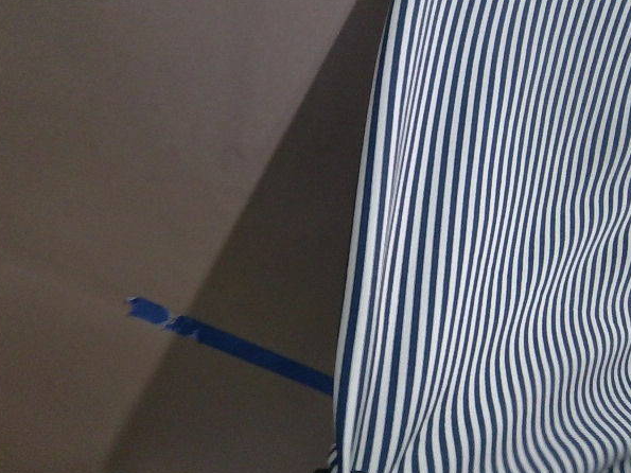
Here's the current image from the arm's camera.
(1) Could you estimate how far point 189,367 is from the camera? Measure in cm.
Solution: 25.1 centimeters
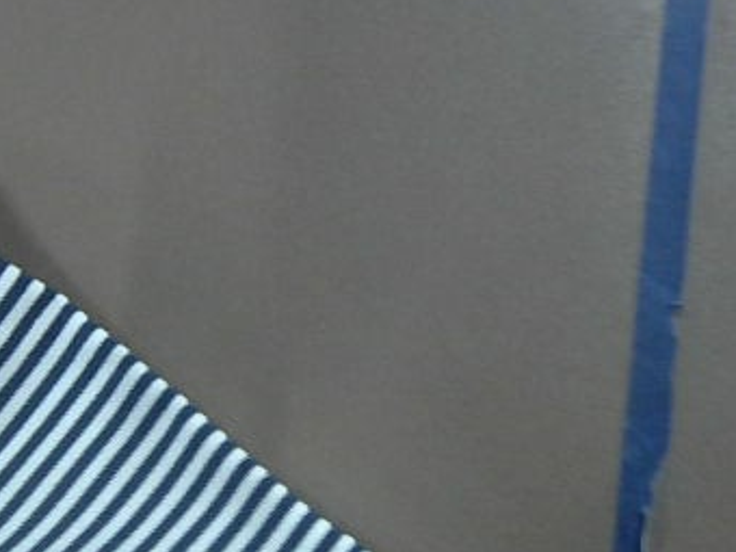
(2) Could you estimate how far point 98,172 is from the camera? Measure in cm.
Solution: 25.3 centimeters
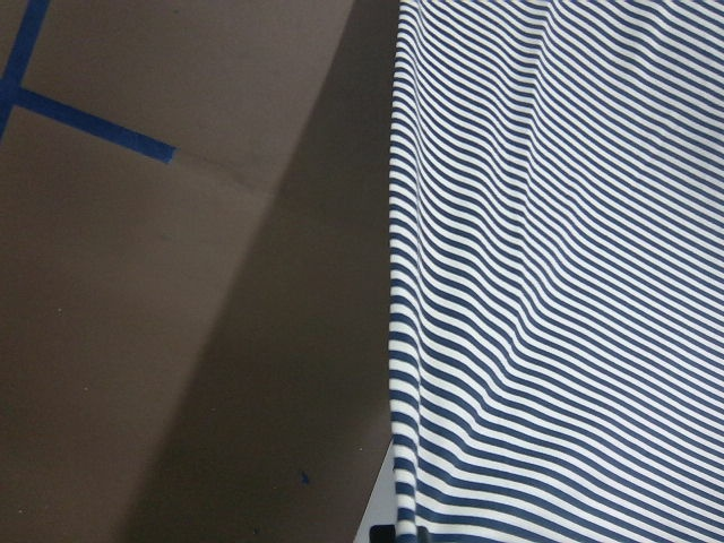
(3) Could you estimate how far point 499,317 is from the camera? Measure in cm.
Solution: 24.4 centimeters
